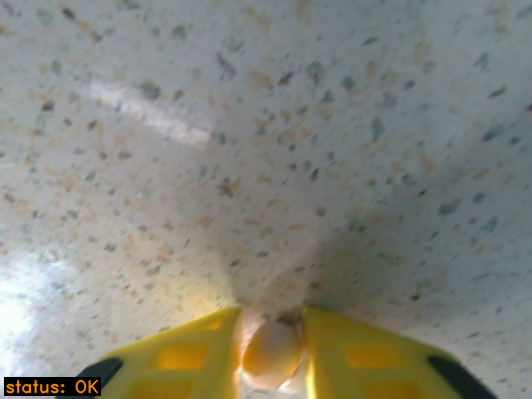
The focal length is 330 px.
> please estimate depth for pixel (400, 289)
about 80 mm
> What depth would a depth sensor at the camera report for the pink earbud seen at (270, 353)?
about 86 mm
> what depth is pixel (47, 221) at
about 84 mm
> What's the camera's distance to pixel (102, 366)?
about 60 mm
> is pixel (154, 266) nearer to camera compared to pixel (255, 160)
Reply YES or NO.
NO
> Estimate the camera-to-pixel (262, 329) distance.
about 91 mm
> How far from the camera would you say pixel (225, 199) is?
about 72 mm
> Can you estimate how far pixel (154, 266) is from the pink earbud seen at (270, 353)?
about 39 mm
